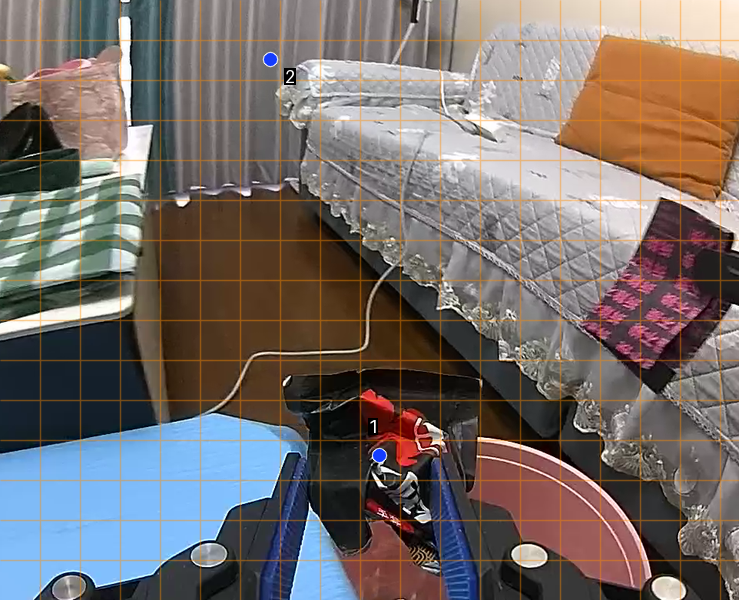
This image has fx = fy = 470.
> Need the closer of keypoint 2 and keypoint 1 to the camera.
keypoint 1
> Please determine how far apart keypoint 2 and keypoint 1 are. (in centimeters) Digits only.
213.3
